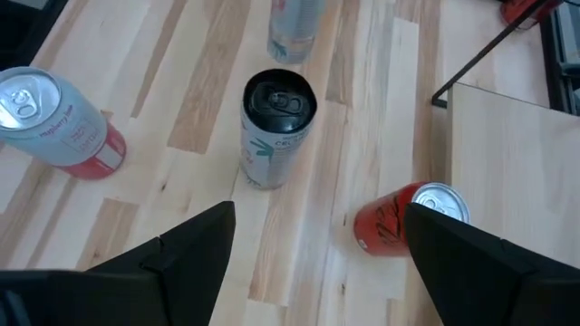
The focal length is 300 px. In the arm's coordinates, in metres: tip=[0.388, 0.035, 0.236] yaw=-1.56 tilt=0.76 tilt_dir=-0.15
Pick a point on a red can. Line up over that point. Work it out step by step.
Red can: pixel (379, 225)
Going straight down, the gripper lands at: (271, 261)
Gap right in the picture ≈ 0.096 m
Gap up in the picture ≈ 0.029 m
Picture right, in the arm's axes = (cos(yaw), sin(yaw)) = (cos(-1.56), sin(-1.56)) = (0.011, -1.000)
Picture up, in the arm's axes = (-sin(yaw), cos(yaw)) = (1.000, 0.011)
Move = gap right · picture right + gap up · picture up = 0.096 · (0.011, -1.000) + 0.029 · (1.000, 0.011) = (0.030, -0.096) m
Target = tip + move = (0.388, 0.035) + (0.030, -0.096) = (0.418, -0.061) m
Length of the move = √(0.030² + (-0.096)²) = 0.101 m
Lined up before the move (within 0.02 m)? 0.101 ≥ 0.02, so no
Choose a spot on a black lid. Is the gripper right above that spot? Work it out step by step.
Black lid: pixel (281, 105)
Going straight down, the gripper lands at: (271, 261)
Gap right in the picture ≈ -0.008 m, after correcting for the viewing angle (in raw pixels, the point is right of the landing spot)
Gap up in the picture ≈ 0.097 m
Picture right, in the arm's axes = (cos(yaw), sin(yaw)) = (cos(-1.56), sin(-1.56)) = (0.011, -1.000)
Picture up, in the arm's axes = (-sin(yaw), cos(yaw)) = (1.000, 0.011)
Move = gap right · picture right + gap up · picture up = -0.008 · (0.011, -1.000) + 0.097 · (1.000, 0.011) = (0.097, 0.009) m
Target = tip + move = (0.388, 0.035) + (0.097, 0.009) = (0.485, 0.044) m
Length of the move = √(0.097² + 0.009²) = 0.097 m
Lined up (within 0.02 m)? 0.097 ≥ 0.02, so no
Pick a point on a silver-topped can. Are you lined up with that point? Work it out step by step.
Silver-topped can: pixel (294, 14)
Going straight down, the gripper lands at: (271, 261)
Gap right in the picture ≈ 0.010 m
Gap up in the picture ≈ 0.247 m
Picture right, in the arm's axes = (cos(yaw), sin(yaw)) = (cos(-1.56), sin(-1.56)) = (0.011, -1.000)
Picture up, in the arm's axes = (-sin(yaw), cos(yaw)) = (1.000, 0.011)
Move = gap right · picture right + gap up · picture up = 0.010 · (0.011, -1.000) + 0.247 · (1.000, 0.011) = (0.247, -0.007) m
Target = tip + move = (0.388, 0.035) + (0.247, -0.007) = (0.635, 0.028) m
Length of the move = √(0.247² + (-0.007)²) = 0.247 m
Lined up (within 0.02 m)? 0.247 ≥ 0.02, so no
